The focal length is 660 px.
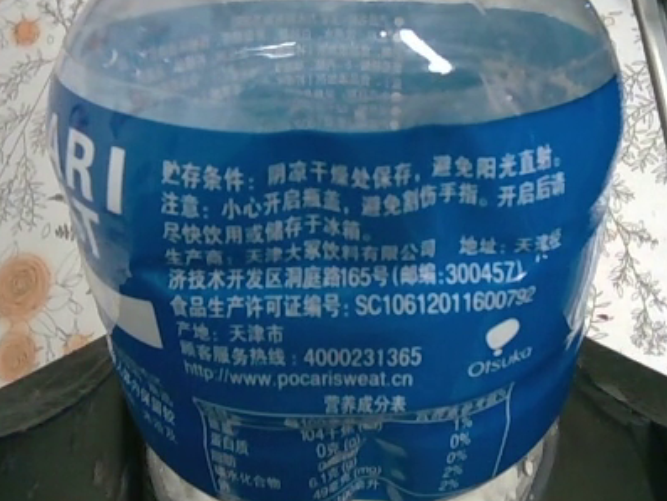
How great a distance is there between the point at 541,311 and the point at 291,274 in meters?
0.024

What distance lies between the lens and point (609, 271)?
330mm

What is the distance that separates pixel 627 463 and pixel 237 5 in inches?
2.50

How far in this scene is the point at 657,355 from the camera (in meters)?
0.317

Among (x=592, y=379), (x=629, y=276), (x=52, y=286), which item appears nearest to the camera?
(x=592, y=379)

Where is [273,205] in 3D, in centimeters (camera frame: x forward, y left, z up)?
(5.5, 0.5, 0.4)

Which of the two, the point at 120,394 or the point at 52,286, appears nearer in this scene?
the point at 120,394

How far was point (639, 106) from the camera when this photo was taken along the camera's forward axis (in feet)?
1.137

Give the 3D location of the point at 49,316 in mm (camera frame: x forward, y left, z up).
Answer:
(385, 164, -38)

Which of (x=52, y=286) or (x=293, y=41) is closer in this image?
(x=293, y=41)

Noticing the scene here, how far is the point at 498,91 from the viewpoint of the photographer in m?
0.057

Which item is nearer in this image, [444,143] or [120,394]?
[444,143]

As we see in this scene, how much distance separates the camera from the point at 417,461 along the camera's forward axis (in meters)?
0.066

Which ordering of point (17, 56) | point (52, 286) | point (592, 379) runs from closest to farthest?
point (592, 379) → point (52, 286) → point (17, 56)

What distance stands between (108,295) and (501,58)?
43 millimetres

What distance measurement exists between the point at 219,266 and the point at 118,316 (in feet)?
0.049

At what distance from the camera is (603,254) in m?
0.332

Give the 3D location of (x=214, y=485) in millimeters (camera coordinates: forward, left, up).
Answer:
(72, 13, -25)

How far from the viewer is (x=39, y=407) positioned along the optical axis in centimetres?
8.2

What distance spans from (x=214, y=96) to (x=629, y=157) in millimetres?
332

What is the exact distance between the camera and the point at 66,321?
0.382 metres

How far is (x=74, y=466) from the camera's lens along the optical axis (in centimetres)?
8.1

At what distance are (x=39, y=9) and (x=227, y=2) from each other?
445 mm
